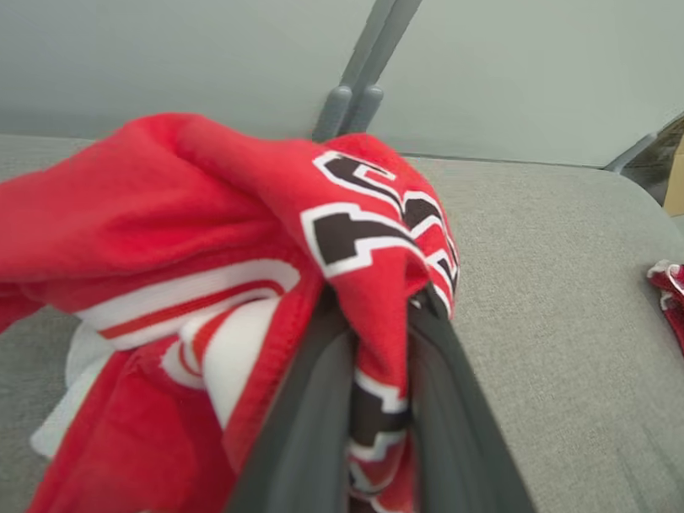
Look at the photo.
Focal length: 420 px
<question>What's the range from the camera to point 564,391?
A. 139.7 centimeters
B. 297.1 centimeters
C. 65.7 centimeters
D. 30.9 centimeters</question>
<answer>D</answer>
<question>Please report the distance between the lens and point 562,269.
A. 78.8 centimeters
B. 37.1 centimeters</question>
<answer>B</answer>
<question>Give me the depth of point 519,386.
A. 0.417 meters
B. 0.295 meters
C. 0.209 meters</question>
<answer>B</answer>
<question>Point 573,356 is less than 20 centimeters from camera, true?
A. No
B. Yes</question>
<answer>A</answer>
